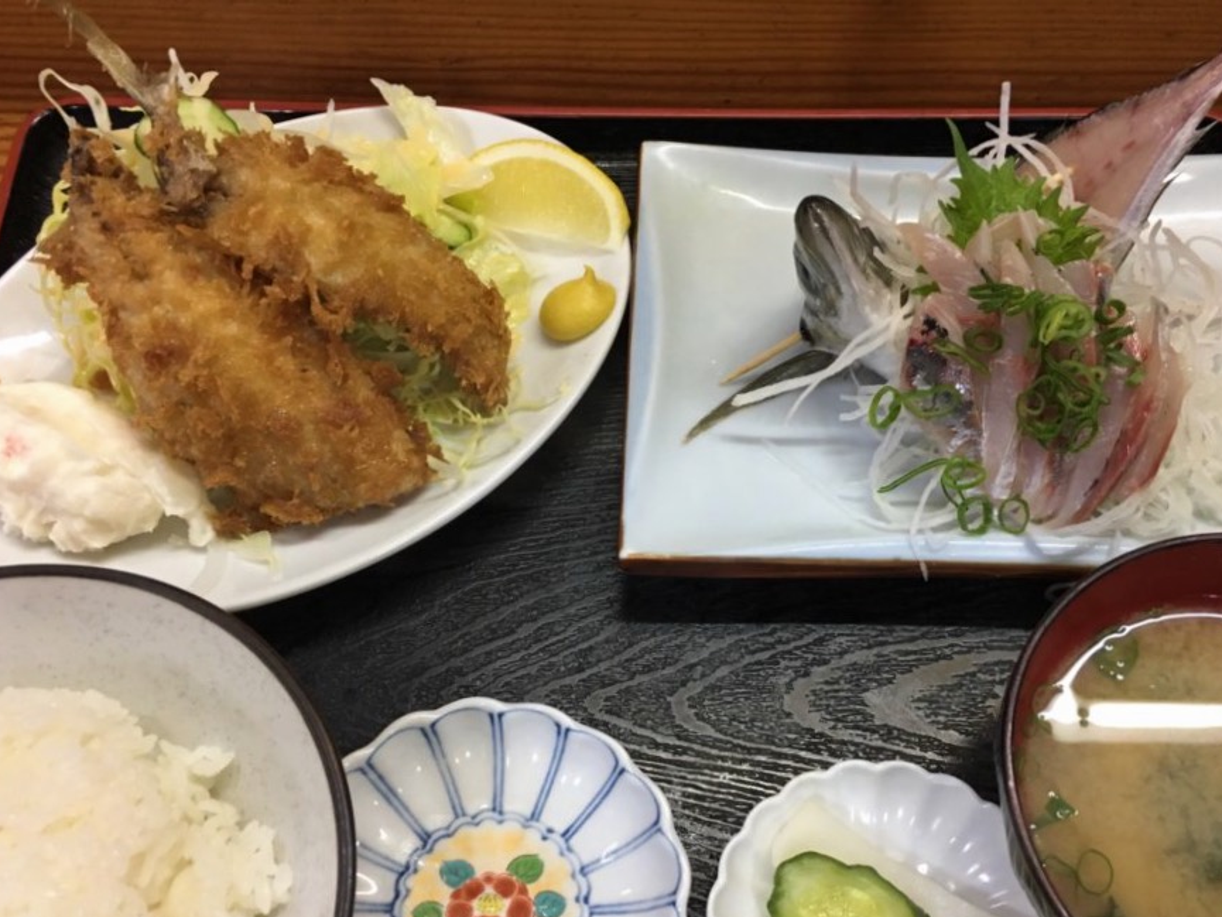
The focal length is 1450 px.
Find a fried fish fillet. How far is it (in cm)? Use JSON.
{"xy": [229, 362], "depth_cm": 38.9}
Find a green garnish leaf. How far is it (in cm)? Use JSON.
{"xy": [1015, 197], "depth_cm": 42.6}
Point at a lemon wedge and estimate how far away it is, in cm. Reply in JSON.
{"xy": [547, 194], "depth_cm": 46.1}
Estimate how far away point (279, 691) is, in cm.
31.5
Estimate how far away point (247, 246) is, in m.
0.399
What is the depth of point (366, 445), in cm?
39.6
